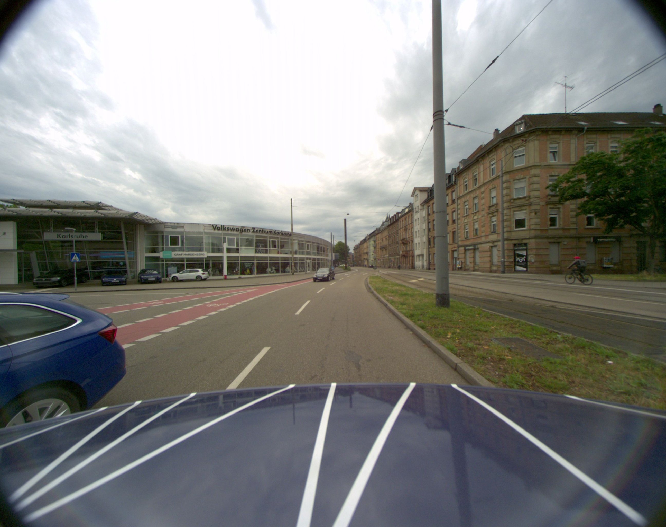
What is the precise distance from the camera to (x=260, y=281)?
2661 centimetres

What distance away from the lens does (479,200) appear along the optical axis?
31930 mm

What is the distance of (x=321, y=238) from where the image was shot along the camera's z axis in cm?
4941

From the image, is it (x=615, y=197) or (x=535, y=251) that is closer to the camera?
(x=615, y=197)

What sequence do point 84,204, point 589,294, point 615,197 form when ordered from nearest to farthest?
1. point 589,294
2. point 615,197
3. point 84,204

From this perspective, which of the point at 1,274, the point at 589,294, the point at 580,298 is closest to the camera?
the point at 580,298

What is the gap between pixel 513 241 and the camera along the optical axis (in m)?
26.3

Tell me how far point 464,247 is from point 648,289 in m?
23.7

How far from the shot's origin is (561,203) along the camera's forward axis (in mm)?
24925

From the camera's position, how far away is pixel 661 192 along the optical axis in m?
17.4

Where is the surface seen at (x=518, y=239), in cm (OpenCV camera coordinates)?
(2043, -298, 2599)

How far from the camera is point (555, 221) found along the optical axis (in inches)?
1066

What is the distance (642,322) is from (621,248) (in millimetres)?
30371

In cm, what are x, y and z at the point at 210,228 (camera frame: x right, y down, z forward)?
(-1629, -498, 3073)

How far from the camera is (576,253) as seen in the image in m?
25.0

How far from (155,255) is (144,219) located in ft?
15.3

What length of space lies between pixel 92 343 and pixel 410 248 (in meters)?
63.1

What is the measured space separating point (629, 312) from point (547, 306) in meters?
1.93

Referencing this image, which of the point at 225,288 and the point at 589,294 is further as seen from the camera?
the point at 225,288

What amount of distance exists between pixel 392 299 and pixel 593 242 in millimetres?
30320

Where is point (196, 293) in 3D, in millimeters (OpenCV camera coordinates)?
(-9555, 1888, 16267)

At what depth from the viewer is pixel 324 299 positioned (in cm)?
1145

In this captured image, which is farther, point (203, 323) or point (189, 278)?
point (189, 278)
